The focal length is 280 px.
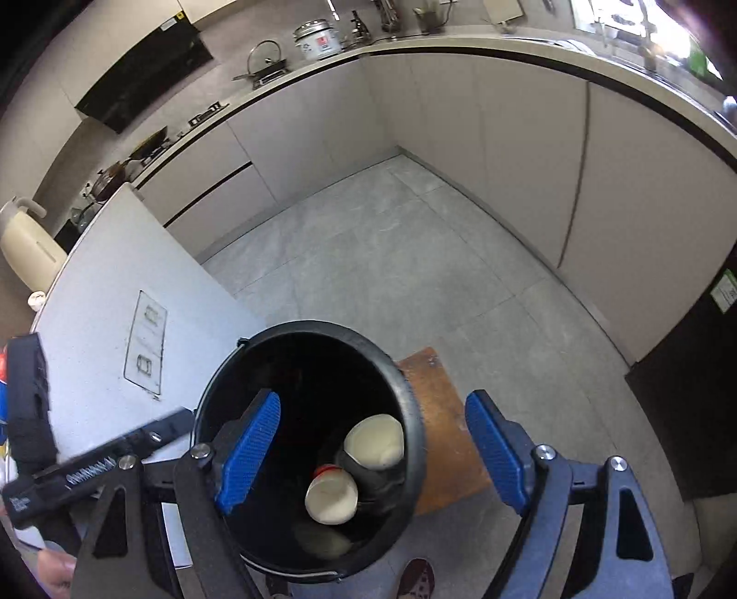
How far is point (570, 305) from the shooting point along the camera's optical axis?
0.858 m

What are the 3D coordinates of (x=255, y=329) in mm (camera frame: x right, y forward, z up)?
(-367, 851, -39)

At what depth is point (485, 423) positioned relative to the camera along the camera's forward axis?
3.48 inches

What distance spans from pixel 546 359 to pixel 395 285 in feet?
2.139

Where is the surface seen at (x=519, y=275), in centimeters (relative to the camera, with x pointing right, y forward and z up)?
(58.4, 99.0, 16.1)

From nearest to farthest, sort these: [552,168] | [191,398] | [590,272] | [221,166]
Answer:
[191,398] < [552,168] < [590,272] < [221,166]

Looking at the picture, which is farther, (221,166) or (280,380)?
(221,166)

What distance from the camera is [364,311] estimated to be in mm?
1127

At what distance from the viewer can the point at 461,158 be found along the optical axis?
106.6 centimetres

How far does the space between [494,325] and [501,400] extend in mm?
269

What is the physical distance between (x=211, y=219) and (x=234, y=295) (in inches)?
23.77

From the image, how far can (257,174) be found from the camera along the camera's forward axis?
148.9 centimetres

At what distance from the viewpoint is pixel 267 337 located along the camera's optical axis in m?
0.274

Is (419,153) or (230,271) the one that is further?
(230,271)

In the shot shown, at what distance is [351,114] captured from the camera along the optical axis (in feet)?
4.577

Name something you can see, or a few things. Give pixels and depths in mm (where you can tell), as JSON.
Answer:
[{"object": "pale cup", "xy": [376, 440]}, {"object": "brown board", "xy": [442, 415], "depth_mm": 407}, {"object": "grey floor", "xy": [392, 258], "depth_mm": 1229}, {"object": "red cup", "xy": [332, 496], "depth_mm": 292}]

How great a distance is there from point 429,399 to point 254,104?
5.429 feet

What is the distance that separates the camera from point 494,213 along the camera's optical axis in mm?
1105
